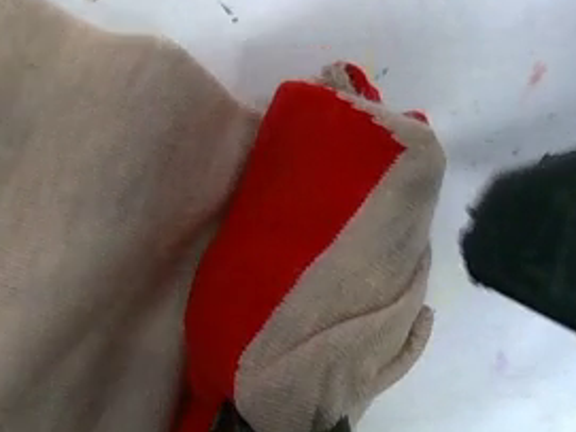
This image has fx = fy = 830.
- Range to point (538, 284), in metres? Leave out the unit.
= 0.093
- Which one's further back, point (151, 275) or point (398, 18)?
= point (398, 18)
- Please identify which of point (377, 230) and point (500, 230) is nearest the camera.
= point (500, 230)
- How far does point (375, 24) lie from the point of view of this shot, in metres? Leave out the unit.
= 0.176
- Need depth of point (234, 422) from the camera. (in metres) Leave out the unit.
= 0.128
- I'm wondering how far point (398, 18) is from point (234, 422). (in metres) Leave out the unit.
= 0.094
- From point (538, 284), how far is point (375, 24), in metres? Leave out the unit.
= 0.096
